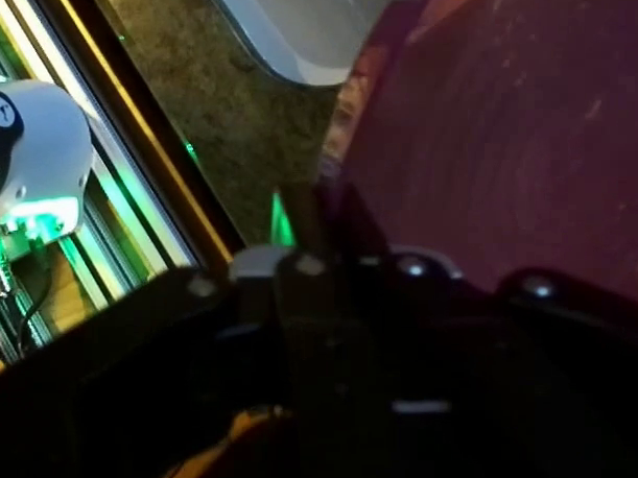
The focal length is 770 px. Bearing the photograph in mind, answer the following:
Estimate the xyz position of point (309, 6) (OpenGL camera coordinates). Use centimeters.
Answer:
(-1.0, 22.9, -75.1)

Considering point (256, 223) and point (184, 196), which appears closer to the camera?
point (256, 223)

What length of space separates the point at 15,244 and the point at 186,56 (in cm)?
24.2

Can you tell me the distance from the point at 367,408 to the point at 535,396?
0.021 metres

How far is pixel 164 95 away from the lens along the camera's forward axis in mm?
619

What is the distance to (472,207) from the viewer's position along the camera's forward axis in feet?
0.661

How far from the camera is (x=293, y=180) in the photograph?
591 mm

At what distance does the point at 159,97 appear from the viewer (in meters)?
0.621

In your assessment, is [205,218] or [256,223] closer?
[256,223]

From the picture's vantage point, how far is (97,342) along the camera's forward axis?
11.0 cm

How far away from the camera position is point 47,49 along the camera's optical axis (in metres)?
0.725

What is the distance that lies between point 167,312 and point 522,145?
11.9 centimetres

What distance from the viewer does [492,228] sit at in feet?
0.682

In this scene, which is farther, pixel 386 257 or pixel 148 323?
pixel 386 257

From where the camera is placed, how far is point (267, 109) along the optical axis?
59.6 centimetres

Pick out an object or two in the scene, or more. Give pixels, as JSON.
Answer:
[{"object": "plate", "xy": [591, 60]}]

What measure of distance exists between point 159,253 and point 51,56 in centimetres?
22.7

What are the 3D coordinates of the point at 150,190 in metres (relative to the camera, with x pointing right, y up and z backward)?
(-0.160, 0.046, -0.714)
